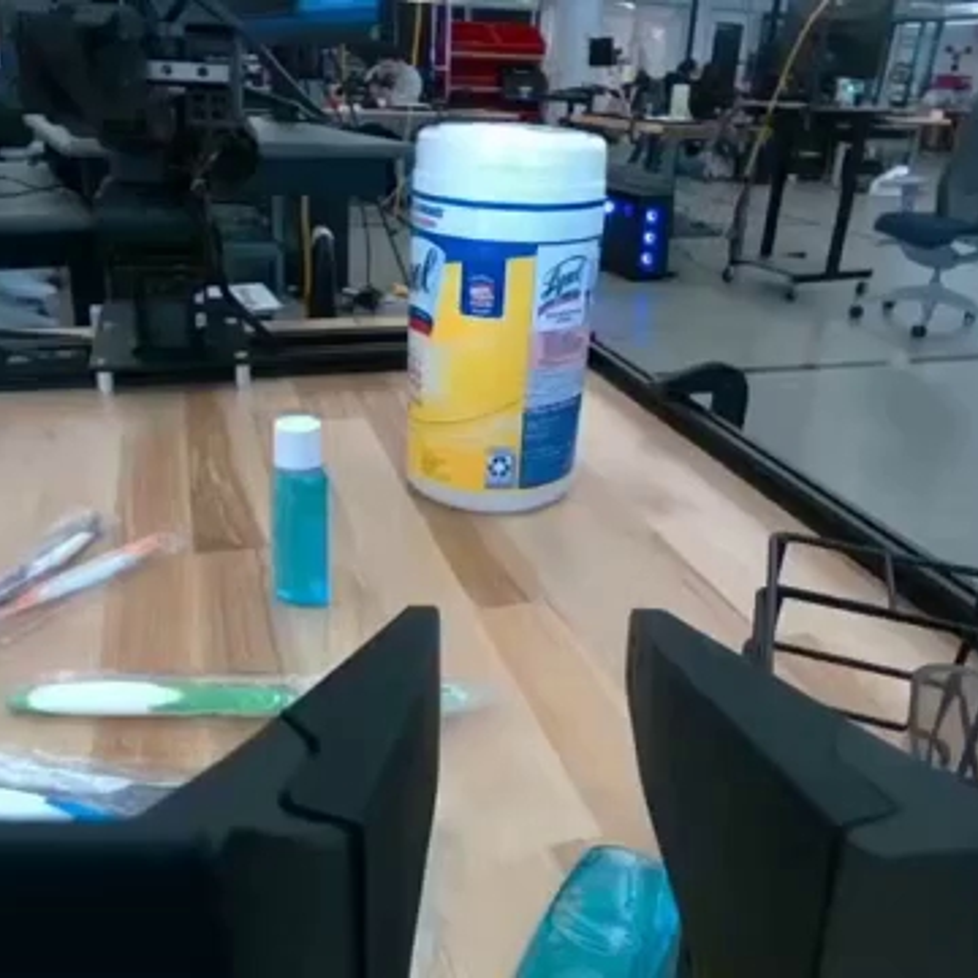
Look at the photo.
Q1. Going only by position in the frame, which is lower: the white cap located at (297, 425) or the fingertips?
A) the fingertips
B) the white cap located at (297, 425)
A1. A) the fingertips

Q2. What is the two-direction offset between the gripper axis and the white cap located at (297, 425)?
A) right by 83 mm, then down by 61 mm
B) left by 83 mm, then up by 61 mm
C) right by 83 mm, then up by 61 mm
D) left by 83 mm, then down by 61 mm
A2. D) left by 83 mm, then down by 61 mm

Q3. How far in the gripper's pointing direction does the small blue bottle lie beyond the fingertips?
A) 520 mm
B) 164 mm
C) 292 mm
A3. C) 292 mm

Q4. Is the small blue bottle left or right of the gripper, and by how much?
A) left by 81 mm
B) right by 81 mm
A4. A) left by 81 mm

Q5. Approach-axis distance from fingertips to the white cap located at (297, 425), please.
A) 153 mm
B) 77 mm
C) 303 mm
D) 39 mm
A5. C) 303 mm

